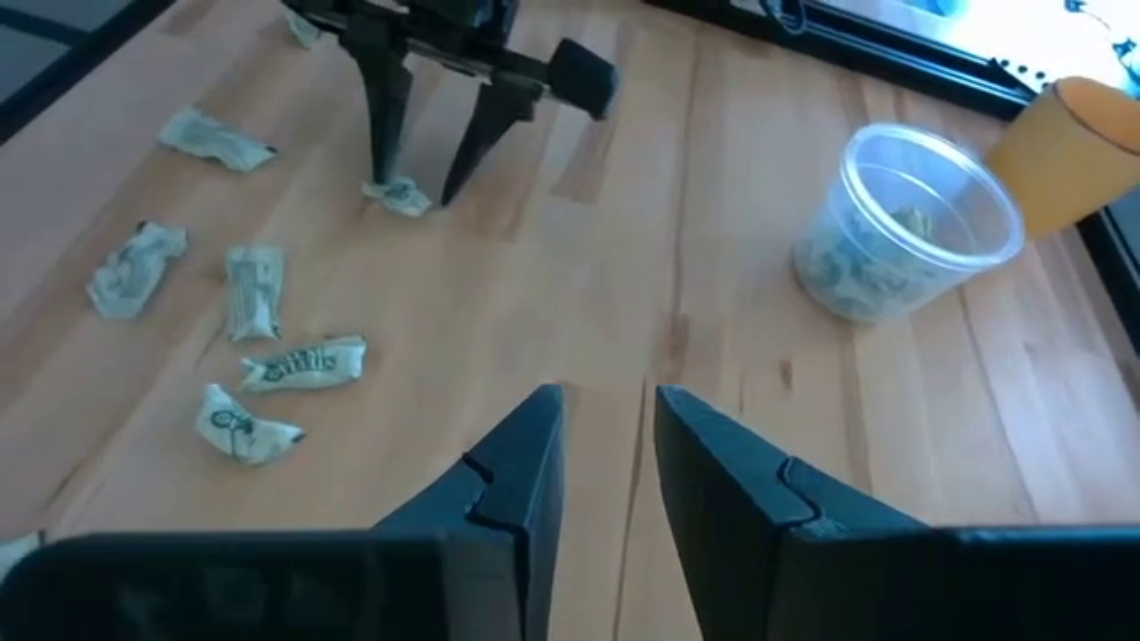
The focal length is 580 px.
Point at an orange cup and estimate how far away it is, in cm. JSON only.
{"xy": [1062, 159], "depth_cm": 38.3}
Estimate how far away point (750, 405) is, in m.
0.32
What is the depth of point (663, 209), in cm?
38.9
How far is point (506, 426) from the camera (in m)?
0.09
